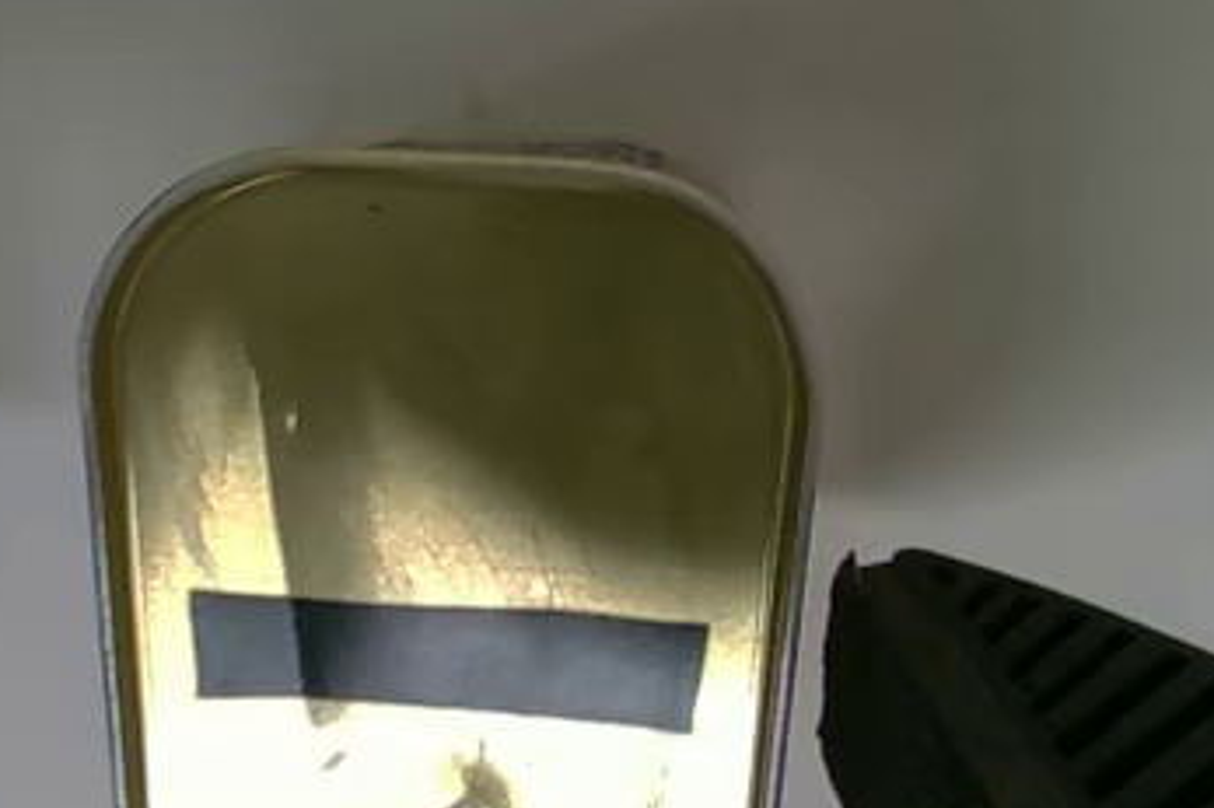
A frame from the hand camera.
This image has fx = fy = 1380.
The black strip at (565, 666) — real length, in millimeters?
42 mm
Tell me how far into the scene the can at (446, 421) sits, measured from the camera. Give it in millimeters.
107 mm
